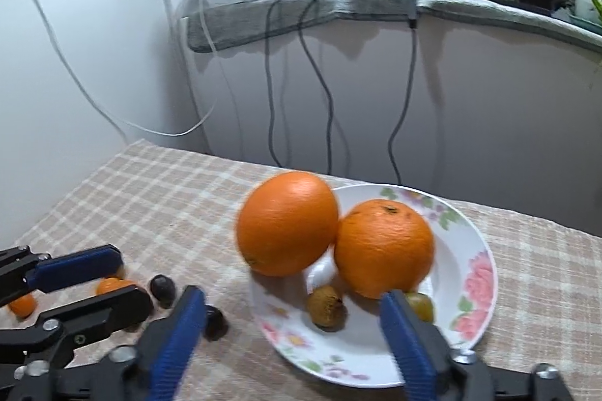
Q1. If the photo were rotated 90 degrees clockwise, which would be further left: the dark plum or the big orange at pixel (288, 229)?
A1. the dark plum

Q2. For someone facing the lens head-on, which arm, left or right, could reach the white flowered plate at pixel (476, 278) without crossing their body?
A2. left

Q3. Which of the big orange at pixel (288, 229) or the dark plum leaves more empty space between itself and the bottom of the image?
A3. the big orange

